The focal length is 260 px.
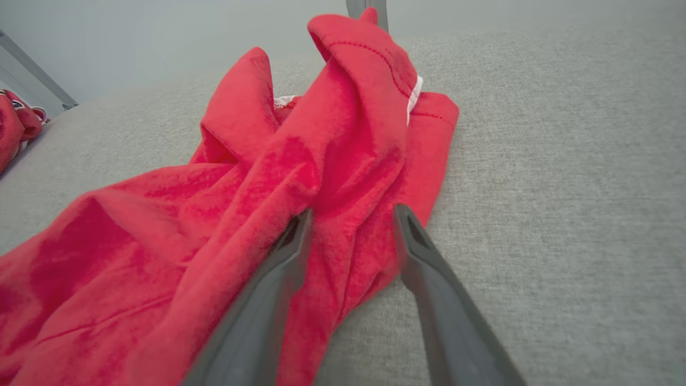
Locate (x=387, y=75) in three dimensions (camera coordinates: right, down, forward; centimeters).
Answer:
(2.0, -5.2, 11.7)

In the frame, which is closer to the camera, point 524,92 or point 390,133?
point 390,133

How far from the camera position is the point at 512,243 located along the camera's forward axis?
0.108 m

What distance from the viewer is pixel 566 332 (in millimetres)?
87

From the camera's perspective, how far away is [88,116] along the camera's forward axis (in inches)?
13.06

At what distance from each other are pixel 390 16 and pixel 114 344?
1.965ft

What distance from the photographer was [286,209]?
0.094 meters

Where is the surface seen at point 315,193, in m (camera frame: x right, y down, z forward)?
(-0.010, 0.001, 0.100)

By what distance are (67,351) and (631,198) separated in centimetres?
23.7

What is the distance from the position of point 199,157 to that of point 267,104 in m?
0.056

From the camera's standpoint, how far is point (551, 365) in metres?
0.083

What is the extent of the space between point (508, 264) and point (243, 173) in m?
0.128

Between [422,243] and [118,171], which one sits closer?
[422,243]

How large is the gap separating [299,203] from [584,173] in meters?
0.131

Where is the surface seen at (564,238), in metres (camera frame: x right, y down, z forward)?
(0.090, 0.019, 0.105)

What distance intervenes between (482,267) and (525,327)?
2.4 cm

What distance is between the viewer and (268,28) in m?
0.565

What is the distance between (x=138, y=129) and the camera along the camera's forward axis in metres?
0.254

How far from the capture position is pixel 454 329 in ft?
0.203

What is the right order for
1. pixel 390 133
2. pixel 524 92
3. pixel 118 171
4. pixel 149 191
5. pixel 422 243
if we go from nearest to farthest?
pixel 422 243 < pixel 390 133 < pixel 149 191 < pixel 524 92 < pixel 118 171

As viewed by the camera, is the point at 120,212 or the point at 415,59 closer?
the point at 120,212

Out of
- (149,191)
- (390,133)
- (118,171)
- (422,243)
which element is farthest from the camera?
(118,171)

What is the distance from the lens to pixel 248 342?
6.0cm
